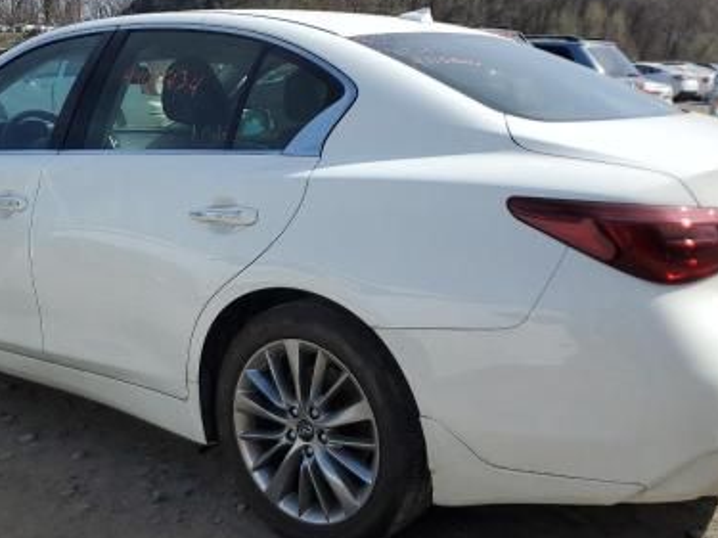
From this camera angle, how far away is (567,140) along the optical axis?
8.68ft

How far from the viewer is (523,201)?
2.43m

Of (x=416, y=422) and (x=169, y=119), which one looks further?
(x=169, y=119)

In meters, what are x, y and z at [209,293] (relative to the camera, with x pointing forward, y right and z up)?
(2.95, -0.46, -0.08)

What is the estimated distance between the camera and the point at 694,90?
3773 cm

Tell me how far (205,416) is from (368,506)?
0.68 meters

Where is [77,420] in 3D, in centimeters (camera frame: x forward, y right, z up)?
(396, -117, -63)

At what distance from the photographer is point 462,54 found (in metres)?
3.20

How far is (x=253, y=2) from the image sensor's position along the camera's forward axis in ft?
171

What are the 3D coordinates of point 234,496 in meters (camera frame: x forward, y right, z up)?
(3.31, -0.43, -0.79)

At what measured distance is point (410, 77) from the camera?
286 centimetres

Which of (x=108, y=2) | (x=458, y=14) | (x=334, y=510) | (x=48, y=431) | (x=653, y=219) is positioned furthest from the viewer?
(x=458, y=14)

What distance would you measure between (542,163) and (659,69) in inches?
1442

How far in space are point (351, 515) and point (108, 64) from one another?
1.89 m

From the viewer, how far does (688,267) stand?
7.64 ft

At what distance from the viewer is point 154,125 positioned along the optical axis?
334 centimetres

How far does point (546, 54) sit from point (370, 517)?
1.90m

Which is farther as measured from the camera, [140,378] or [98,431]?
[98,431]

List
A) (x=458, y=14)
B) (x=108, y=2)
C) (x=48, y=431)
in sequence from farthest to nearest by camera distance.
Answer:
(x=458, y=14)
(x=108, y=2)
(x=48, y=431)

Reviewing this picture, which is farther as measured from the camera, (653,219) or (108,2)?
(108,2)

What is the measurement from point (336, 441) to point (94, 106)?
1.58m

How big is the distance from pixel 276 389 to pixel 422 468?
525 mm

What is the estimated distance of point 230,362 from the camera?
117 inches
